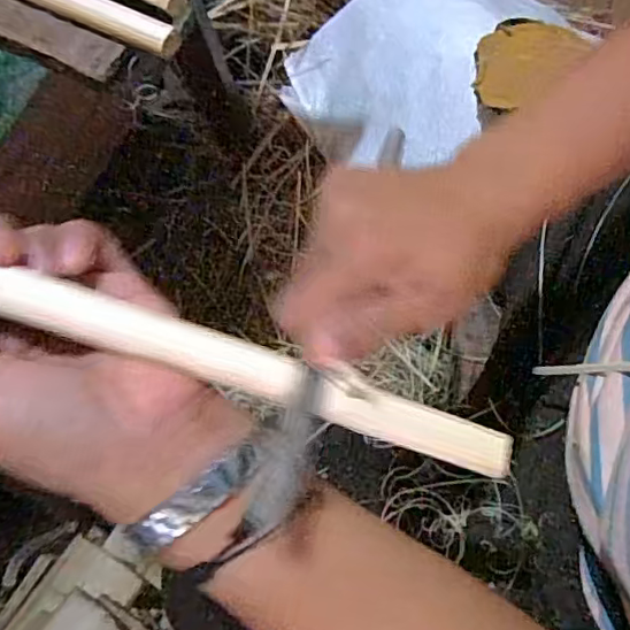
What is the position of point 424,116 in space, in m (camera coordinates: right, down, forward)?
(0.116, -0.197, 0.630)

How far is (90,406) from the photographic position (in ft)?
0.803

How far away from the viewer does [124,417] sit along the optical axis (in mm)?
246

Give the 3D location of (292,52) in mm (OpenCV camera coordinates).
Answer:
(-17, -319, 795)

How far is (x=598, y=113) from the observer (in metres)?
0.328

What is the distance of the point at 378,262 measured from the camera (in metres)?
0.262

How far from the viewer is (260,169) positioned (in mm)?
792

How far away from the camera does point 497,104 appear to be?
0.508 meters

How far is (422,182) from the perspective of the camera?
285mm

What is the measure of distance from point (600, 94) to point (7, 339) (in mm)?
306

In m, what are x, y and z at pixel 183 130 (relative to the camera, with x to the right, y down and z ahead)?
(-0.143, -0.216, 0.785)

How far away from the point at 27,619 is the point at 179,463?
0.393m

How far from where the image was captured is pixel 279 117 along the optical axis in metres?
0.804

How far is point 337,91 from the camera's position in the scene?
0.735 m
